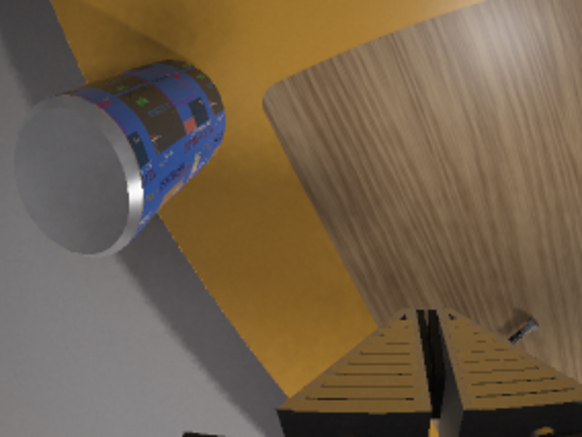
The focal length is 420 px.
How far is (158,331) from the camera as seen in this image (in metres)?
0.65

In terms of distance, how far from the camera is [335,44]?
0.22m

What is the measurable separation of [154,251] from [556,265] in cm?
63.1

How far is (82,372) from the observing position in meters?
0.49

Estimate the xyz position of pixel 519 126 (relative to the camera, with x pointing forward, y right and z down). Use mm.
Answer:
(218, 132, -58)

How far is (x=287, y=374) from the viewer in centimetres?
34.6

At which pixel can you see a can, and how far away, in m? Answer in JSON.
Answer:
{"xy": [115, 152], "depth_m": 0.152}

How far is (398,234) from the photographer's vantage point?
266 millimetres

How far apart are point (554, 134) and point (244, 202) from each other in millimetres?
201

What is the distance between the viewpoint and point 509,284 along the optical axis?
0.875ft

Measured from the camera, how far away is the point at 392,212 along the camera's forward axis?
260 mm

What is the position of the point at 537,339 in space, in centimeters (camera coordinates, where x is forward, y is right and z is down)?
(28.4, 19.5, 9.7)

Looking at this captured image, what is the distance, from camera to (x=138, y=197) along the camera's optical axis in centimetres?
16.2
